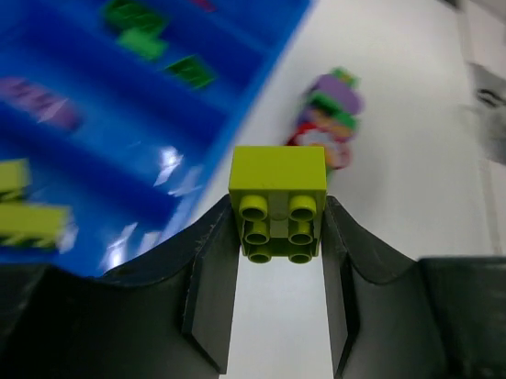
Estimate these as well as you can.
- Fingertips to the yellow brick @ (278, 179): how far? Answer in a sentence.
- The yellow brick @ (278, 179) is located 0.032 m from the end effector's fingertips.
